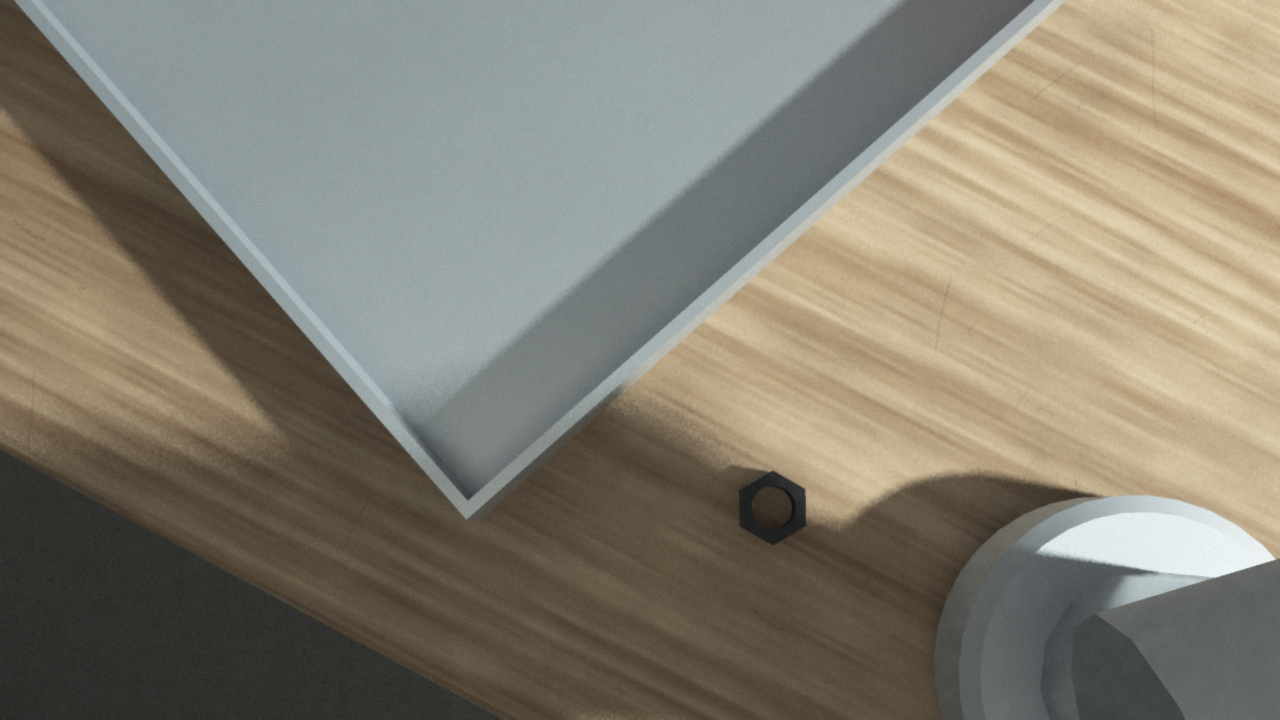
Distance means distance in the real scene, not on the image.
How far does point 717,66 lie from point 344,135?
9.9 centimetres

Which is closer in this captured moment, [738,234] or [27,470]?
[738,234]

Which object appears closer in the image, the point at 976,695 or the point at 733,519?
the point at 976,695

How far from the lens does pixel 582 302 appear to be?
363 mm

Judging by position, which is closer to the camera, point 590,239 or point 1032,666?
point 1032,666

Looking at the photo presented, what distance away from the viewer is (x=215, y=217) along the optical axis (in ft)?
1.11

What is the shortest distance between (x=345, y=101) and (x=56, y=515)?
70.7cm

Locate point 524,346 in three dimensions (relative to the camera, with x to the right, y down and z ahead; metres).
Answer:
(-0.030, -0.003, 0.362)

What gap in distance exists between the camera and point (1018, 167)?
1.216 ft

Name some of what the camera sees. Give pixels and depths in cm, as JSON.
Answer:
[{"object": "nut", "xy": [795, 499], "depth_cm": 35.2}]

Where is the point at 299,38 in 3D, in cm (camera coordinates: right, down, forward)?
(-8.9, -8.4, 37.1)

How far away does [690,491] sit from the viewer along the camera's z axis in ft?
1.18

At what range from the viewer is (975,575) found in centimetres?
33.8

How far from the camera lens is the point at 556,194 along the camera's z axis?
1.201ft

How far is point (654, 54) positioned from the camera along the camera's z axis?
371 mm

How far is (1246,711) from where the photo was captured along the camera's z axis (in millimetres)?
200

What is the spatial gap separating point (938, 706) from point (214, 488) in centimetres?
19.1

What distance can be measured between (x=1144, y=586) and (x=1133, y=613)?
0.08m
